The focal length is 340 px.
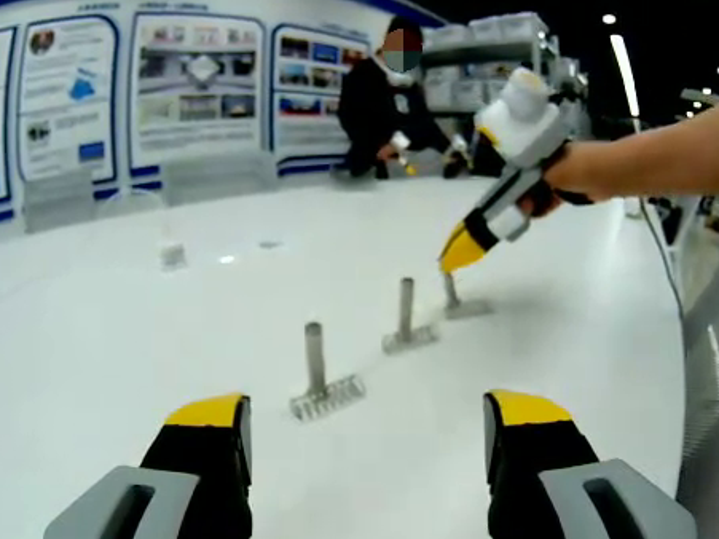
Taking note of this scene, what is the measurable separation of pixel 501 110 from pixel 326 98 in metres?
2.507

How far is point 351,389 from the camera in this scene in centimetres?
23.7

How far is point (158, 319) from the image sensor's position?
1.025 feet

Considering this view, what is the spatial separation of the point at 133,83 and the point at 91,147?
45.9 cm

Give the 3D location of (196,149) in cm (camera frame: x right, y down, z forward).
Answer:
(-106.0, -75.9, 190.9)

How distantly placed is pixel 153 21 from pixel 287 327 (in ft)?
7.352

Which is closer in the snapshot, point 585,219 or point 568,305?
point 568,305

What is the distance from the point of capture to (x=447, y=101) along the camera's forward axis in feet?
8.490

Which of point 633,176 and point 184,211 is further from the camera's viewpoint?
point 184,211

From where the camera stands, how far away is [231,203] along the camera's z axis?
0.964 m

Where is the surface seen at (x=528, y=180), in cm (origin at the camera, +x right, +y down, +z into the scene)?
(14.6, -7.4, 25.8)

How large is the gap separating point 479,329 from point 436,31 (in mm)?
2970

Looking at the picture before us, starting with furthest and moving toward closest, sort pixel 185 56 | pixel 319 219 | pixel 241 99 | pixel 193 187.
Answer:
1. pixel 241 99
2. pixel 185 56
3. pixel 193 187
4. pixel 319 219

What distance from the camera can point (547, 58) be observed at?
2.120 m

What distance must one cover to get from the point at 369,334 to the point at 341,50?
2742mm

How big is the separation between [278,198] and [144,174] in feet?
4.395

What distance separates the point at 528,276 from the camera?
0.429 m

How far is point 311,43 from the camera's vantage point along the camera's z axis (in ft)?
7.069

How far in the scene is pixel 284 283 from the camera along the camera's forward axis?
0.415 meters

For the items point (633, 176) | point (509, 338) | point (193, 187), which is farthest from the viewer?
point (193, 187)

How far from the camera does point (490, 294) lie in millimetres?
384

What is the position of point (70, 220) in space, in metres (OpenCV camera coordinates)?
(-1.526, -0.210, 1.289)

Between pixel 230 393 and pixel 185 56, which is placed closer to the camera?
pixel 230 393
